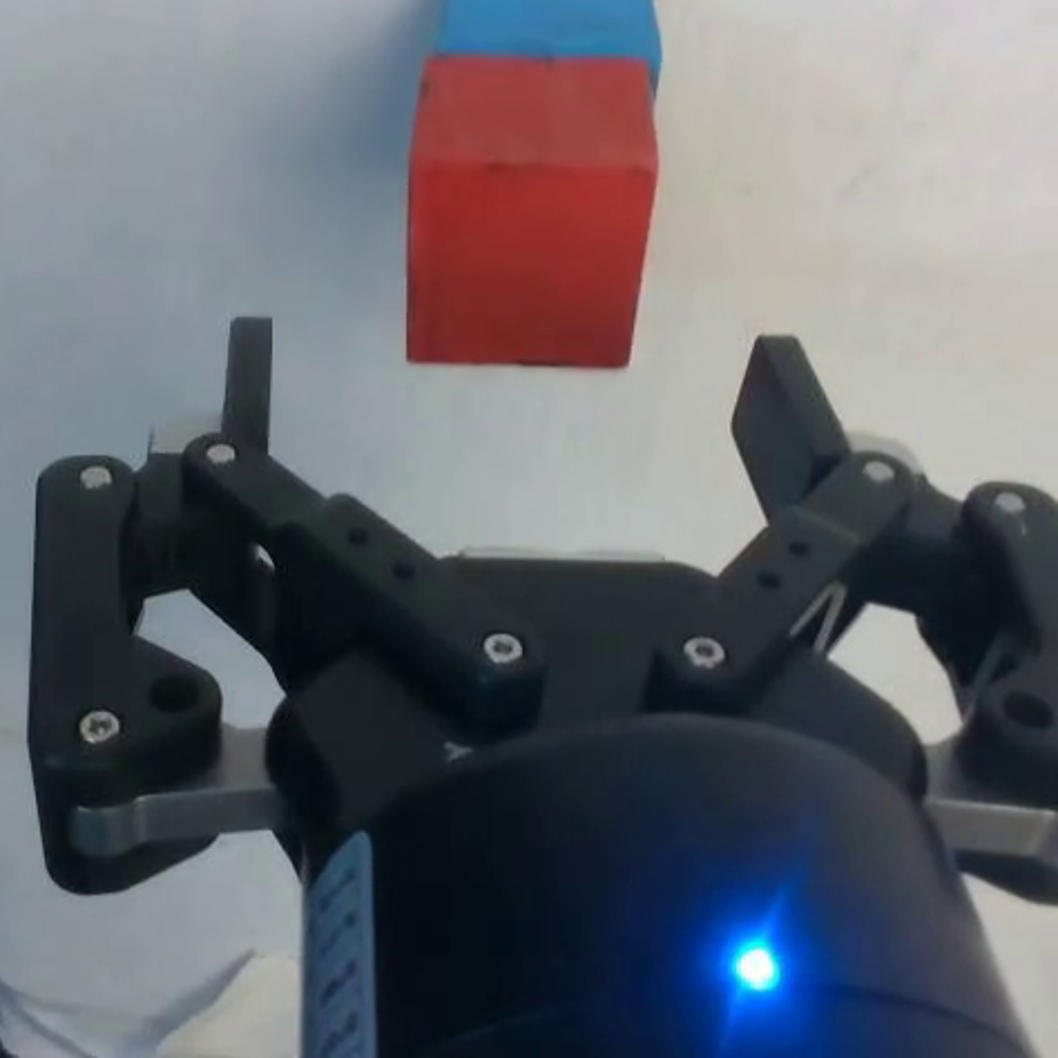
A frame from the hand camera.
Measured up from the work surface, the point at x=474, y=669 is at 10.1 inches.
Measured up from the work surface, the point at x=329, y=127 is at 0.0 inches.
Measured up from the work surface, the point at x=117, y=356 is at 0.0 inches.
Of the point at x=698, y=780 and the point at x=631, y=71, the point at x=698, y=780 is higher.
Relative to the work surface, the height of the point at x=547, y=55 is 2.1 inches.
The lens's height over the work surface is 13.6 inches.
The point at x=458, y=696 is 10.1 inches above the work surface.
